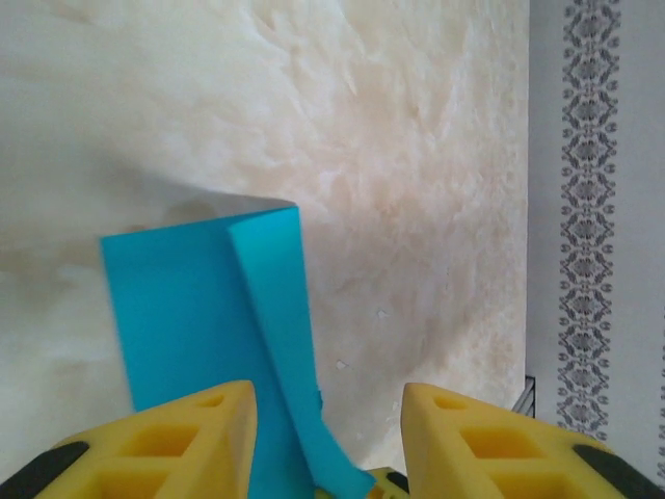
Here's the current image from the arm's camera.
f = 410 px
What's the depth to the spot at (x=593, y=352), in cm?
approx. 63.3 cm
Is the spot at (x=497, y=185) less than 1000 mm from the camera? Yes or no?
yes
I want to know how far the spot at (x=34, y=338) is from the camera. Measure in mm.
approx. 118 mm
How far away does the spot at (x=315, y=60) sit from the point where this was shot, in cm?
approx. 21.4 cm
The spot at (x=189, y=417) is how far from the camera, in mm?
approx. 73 mm
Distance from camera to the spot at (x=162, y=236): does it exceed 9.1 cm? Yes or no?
yes
